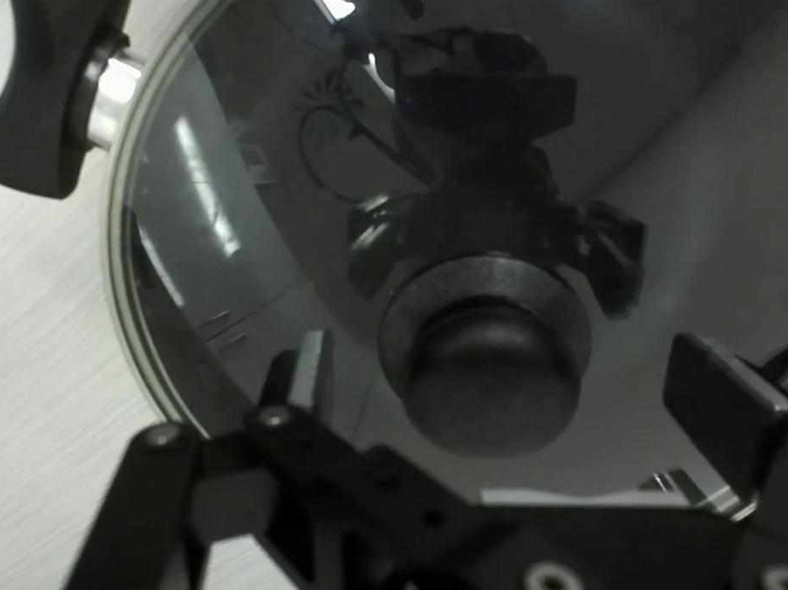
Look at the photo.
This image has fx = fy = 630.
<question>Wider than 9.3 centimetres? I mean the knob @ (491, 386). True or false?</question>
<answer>False.</answer>
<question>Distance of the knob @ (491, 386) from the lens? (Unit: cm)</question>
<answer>16.2</answer>
